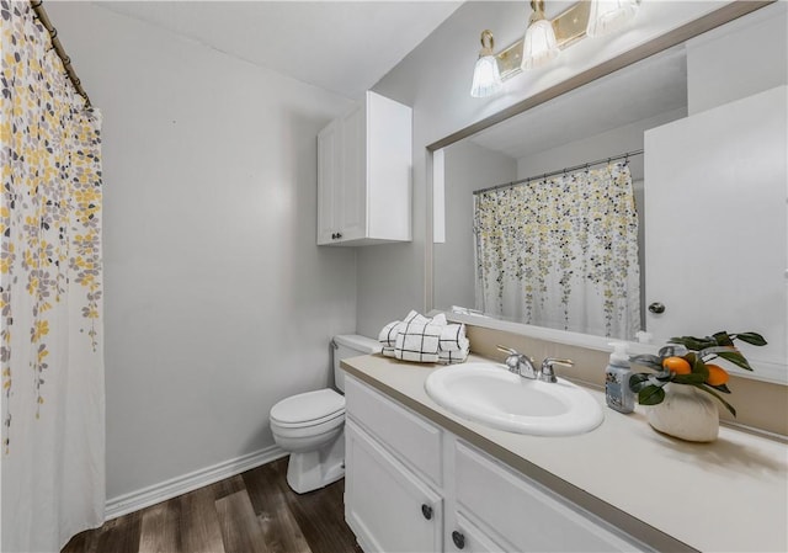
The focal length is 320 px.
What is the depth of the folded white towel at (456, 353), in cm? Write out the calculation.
Endpoints: (439, 353), (469, 352)
Actual span ≈ 12.4 cm
Span in the image = √((469 − 439)² + (353 − 352)²) = 30 px
Depth = focal length × actual span / span in the image = 320 × 12.4 / 30 = 132.3 cm
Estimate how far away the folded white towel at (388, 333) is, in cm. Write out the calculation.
Endpoints: (395, 320), (385, 346)
Actual span ≈ 12.5 cm
Span in the image = √((395 − 385)² + (346 − 320)²) = 28 px
Depth = focal length × actual span / span in the image = 320 × 12.5 / 28 = 142.9 cm
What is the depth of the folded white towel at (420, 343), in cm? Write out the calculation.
Endpoints: (395, 340), (439, 340)
Actual span ≈ 18.5 cm
Span in the image = 439 − 395 = 44 px
Depth = focal length × actual span / span in the image = 320 × 18.5 / 44 = 134.5 cm
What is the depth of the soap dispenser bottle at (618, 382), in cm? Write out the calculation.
Endpoints: (620, 342), (620, 413)
Actual span ≈ 19.4 cm
Span in the image = 413 − 342 = 71 px
Depth = focal length × actual span / span in the image = 320 × 19.4 / 71 = 87.4 cm
